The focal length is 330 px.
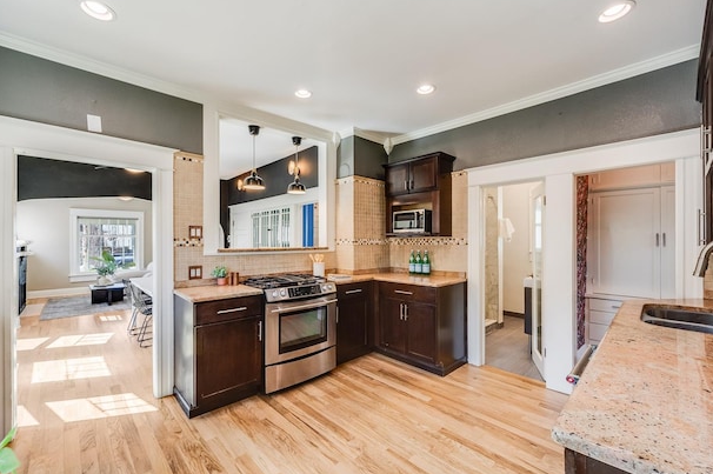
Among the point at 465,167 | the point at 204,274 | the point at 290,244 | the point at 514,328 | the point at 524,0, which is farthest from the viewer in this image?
the point at 290,244

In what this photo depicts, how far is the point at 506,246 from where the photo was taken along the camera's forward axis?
5671 millimetres

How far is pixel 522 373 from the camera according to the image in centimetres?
332

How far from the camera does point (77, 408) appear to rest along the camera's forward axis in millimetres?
2559

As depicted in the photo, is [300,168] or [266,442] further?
[300,168]

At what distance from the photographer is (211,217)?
3078 mm

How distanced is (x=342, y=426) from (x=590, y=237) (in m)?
3.50

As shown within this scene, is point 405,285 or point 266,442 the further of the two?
point 405,285

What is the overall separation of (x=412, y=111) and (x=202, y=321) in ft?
9.17

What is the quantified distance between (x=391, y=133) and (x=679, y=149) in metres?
2.67

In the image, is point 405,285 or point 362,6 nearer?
point 362,6

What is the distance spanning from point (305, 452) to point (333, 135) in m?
3.31

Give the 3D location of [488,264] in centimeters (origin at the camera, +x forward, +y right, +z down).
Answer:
(486, 194, 40)

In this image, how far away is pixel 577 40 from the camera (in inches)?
87.9

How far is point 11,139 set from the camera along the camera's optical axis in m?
2.15

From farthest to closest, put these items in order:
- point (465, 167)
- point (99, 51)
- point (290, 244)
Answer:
point (290, 244) > point (465, 167) > point (99, 51)

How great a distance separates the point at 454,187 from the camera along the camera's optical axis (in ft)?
12.3

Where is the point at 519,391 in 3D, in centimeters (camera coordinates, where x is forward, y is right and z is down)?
(293, 144, 137)

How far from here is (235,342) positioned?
8.73ft

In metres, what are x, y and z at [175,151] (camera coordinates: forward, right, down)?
(2.85, -1.59, -0.76)

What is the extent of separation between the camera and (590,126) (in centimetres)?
283

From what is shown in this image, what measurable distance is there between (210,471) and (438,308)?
7.32 feet

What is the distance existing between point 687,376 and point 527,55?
2.25 meters
